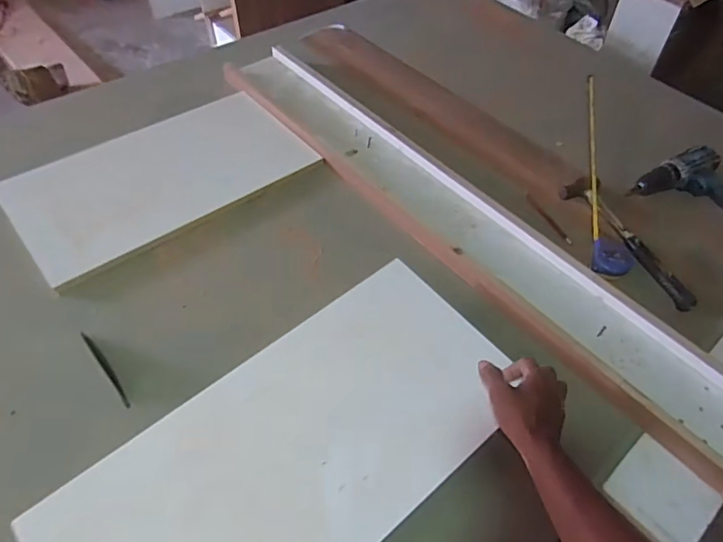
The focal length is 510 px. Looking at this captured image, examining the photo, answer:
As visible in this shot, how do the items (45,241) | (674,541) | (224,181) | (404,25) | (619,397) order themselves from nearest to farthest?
(674,541) → (619,397) → (45,241) → (224,181) → (404,25)

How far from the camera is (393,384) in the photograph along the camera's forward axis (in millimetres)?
668

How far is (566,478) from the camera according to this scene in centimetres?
48.1

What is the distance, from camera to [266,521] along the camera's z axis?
60.3cm

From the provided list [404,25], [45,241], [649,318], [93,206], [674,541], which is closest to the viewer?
[674,541]

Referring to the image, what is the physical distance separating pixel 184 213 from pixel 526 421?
2.790ft

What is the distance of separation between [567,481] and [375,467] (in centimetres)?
22.7

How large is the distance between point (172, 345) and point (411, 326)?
0.354 meters

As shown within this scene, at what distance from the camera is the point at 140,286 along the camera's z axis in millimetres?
846

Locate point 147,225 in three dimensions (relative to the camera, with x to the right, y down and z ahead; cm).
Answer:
(-42.4, -9.1, 105.4)

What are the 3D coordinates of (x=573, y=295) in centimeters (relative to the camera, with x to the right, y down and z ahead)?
(34.0, 3.9, 79.5)

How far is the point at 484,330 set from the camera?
80.3cm

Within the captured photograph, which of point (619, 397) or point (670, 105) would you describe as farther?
point (670, 105)

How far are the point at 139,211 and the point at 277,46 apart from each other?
0.531 meters

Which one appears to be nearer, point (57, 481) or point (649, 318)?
point (57, 481)

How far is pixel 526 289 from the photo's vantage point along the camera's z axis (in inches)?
32.71

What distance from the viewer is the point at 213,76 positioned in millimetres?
1192

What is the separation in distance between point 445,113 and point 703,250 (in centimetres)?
61.2

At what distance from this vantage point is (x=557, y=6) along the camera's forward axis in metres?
2.273

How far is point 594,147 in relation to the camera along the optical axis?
1020 millimetres

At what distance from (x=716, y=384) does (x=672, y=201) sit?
405 millimetres

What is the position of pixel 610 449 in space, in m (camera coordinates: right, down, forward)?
(0.348, 0.249, 0.687)

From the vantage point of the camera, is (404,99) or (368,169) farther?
(404,99)
